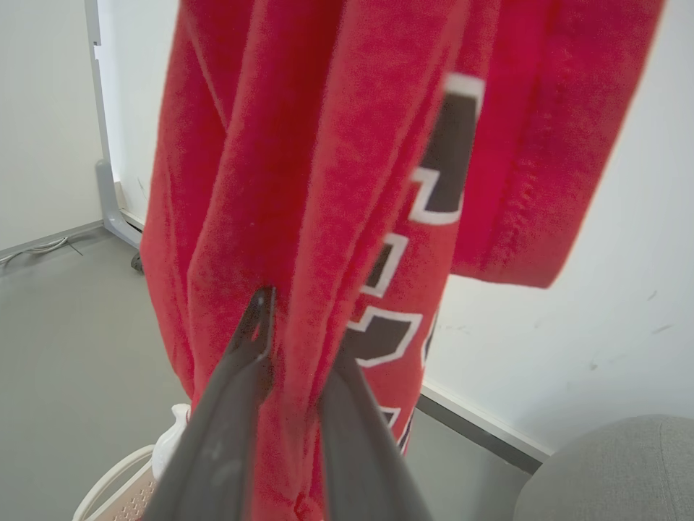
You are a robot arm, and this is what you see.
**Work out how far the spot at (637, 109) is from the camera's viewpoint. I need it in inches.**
16.5 in

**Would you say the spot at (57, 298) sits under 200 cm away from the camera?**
Yes

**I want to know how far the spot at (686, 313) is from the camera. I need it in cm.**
45.6 cm

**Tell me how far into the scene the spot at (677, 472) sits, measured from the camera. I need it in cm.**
31.3 cm

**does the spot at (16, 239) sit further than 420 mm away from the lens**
Yes

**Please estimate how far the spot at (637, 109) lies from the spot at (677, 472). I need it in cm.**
36.7 cm

